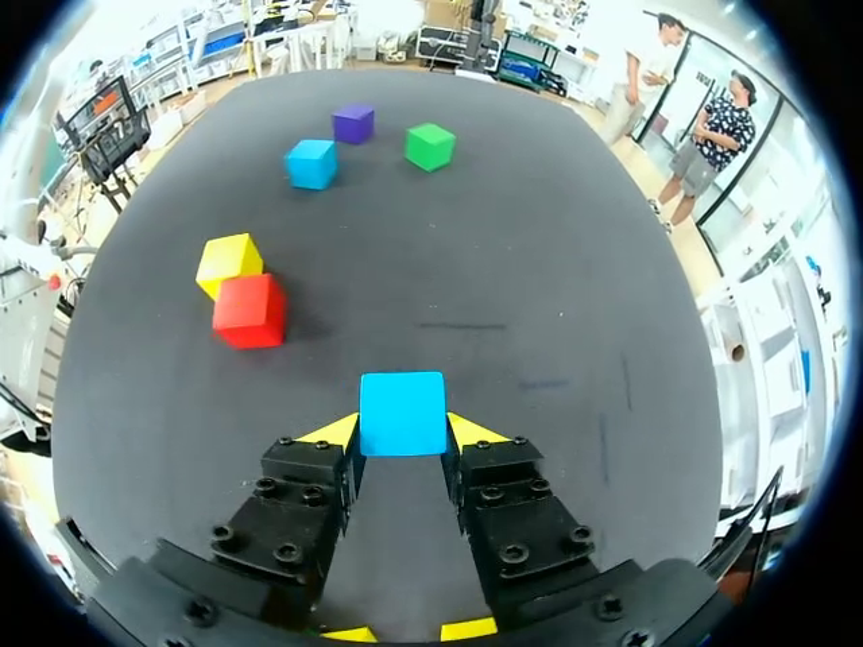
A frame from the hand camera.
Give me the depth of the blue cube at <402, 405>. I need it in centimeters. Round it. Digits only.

10

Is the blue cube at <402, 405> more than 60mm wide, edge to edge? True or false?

false

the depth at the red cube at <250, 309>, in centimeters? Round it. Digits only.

12

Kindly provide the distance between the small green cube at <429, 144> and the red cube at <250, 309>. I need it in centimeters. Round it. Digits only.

18

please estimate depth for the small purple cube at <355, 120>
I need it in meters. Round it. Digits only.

0.21

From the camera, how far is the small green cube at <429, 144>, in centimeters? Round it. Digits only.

20

